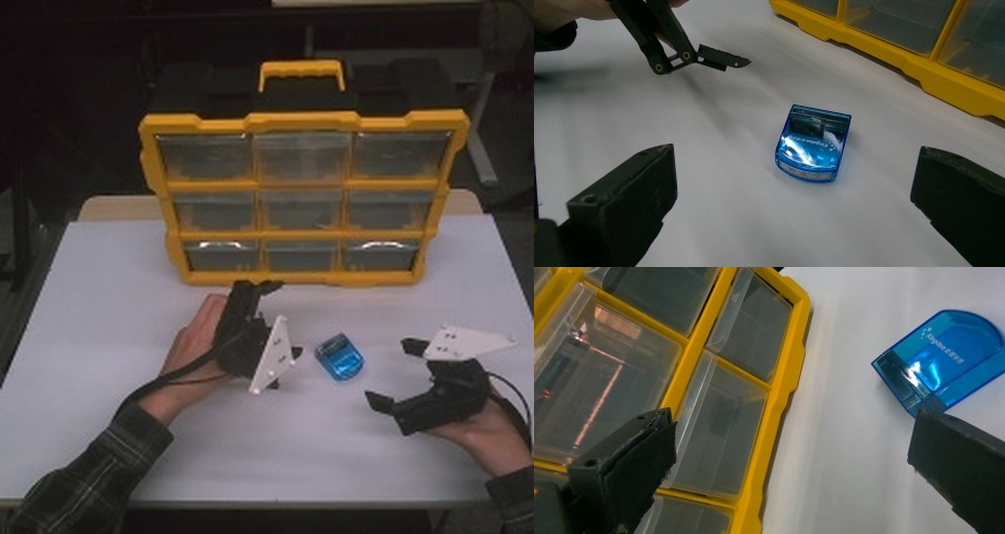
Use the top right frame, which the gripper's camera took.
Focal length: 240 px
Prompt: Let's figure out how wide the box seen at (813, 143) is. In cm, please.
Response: About 4.7 cm.

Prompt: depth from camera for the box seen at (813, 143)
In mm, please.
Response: It's 179 mm away.

